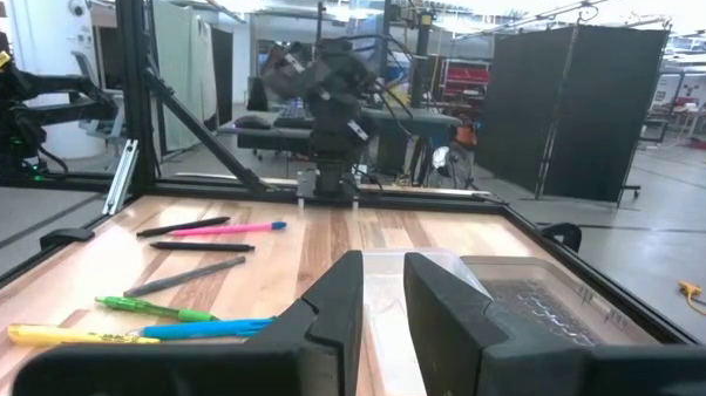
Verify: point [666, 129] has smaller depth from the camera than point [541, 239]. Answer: no
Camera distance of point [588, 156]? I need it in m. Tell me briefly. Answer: Somewhere near 3.81 m.
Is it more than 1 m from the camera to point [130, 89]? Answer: no
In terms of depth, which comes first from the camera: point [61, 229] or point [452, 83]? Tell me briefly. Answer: It's point [61, 229].
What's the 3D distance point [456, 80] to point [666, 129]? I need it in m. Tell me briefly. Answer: Somewhere around 2.53 m.
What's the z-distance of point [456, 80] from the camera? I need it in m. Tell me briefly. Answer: Estimated at 4.58 m.
